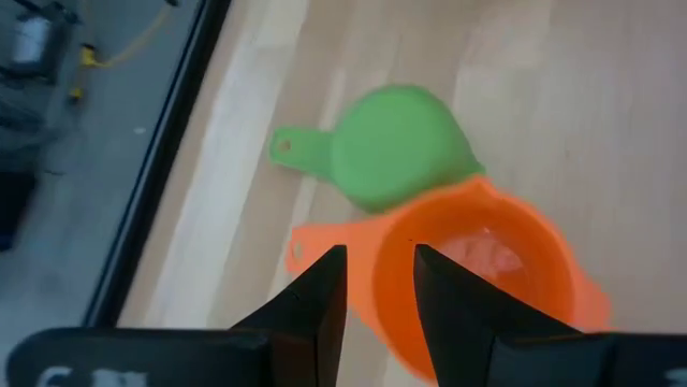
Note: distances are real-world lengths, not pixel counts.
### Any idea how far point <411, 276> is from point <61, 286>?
182.7 cm

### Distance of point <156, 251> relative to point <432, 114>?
26.4 cm

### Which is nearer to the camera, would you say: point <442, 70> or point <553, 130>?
point <553, 130>

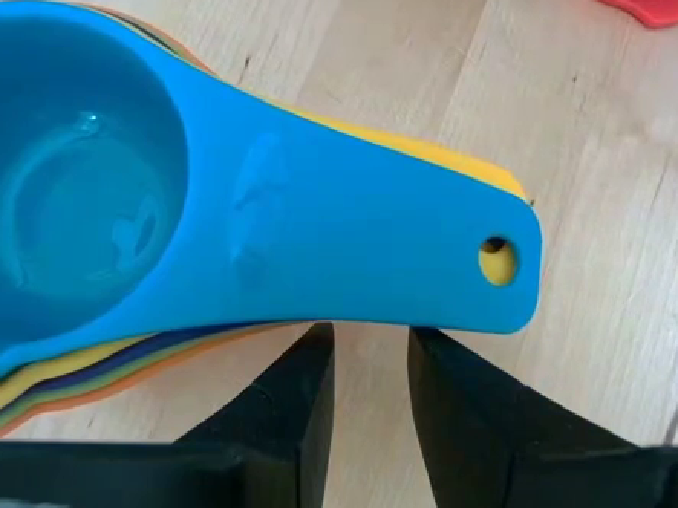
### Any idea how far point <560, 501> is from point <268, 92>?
14.5 cm

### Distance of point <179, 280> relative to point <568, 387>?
12.8 cm

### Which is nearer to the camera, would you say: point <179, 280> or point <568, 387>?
point <179, 280>

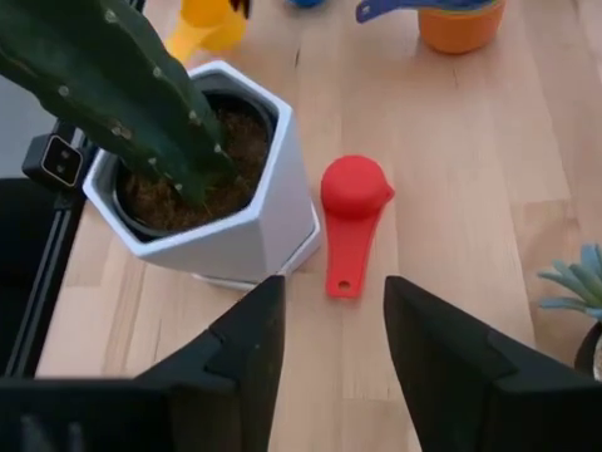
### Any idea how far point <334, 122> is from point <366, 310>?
19.1 cm

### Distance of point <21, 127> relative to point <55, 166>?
186.8 cm

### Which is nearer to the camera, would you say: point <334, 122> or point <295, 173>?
point <295, 173>

